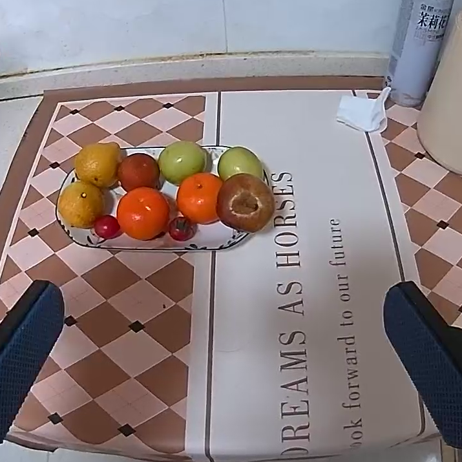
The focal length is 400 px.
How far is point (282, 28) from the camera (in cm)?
62.1
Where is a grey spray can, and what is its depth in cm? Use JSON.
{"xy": [422, 33], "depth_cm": 51.3}
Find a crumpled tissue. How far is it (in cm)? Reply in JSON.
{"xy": [363, 114], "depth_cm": 59.9}
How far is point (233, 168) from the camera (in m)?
0.484
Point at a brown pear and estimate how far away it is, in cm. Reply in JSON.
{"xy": [245, 202], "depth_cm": 42.7}
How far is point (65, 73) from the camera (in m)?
0.675
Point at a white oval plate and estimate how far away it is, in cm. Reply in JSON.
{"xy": [96, 240], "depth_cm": 48.2}
